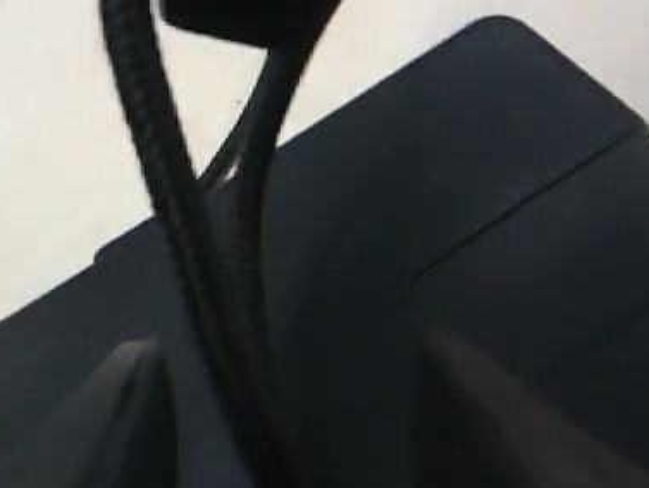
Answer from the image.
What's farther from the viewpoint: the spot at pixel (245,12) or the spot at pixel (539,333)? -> It would be the spot at pixel (539,333).
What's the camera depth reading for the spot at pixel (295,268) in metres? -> The depth is 0.221 m.
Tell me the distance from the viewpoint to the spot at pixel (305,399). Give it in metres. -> About 0.203 m.
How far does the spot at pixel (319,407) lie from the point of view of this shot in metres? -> Looks like 0.202 m.
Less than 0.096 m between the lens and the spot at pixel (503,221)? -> No
